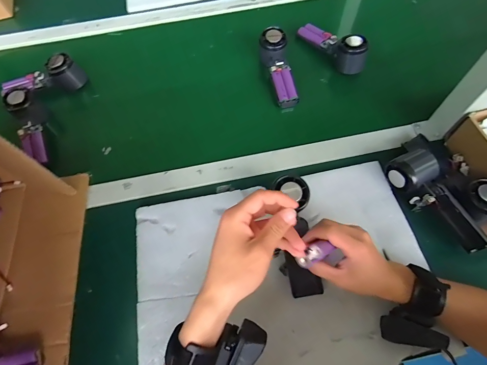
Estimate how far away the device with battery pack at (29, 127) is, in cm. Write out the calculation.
Endpoints: (15, 88), (47, 162)
Physical span ≈ 14.6 cm
Span in pixels = √((47 - 15)² + (162 - 88)²) = 81 px
Focal length ≈ 290 px
Depth = focal length × physical span / span in pixels = 290 × 14.6 / 81 = 52.3 cm
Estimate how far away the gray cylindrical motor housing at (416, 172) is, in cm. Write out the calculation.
Endpoints: (389, 181), (436, 158)
Physical span ≈ 8.1 cm
Span in pixels = √((436 - 389)² + (181 - 158)²) = 52 px
Depth = focal length × physical span / span in pixels = 290 × 8.1 / 52 = 45.2 cm
